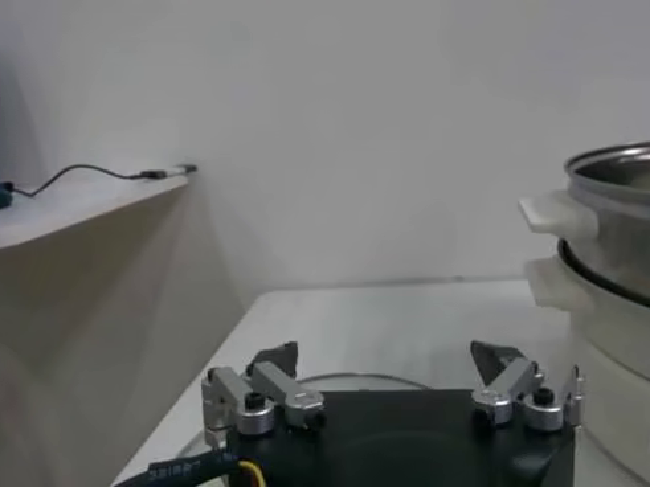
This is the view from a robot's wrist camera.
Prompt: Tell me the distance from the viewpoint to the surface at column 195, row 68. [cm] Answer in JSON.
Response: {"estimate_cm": 69.4}

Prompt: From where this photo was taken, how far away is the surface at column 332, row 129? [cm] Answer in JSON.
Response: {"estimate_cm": 66.8}

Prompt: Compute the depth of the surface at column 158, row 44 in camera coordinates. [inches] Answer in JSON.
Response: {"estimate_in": 27.5}

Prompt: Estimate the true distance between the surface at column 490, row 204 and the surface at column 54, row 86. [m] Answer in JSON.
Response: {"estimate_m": 0.735}

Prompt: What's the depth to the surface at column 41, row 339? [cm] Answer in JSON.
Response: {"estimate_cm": 90.4}

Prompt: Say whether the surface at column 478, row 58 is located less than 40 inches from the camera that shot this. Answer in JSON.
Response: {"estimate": true}

